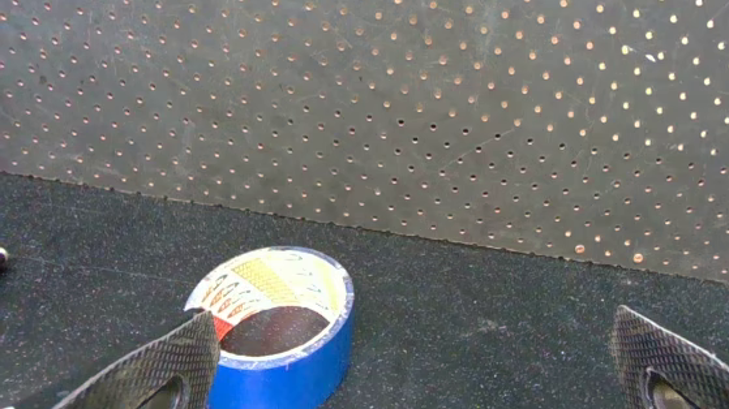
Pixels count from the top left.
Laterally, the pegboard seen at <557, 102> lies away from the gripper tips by 4.0 inches to the right.
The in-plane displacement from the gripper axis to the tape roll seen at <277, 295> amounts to 3.8 inches to the left and 5.1 inches down.
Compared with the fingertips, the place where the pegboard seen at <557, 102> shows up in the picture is higher.
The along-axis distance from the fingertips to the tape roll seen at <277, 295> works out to 5.6 inches.
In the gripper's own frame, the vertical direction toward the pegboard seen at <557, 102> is down.
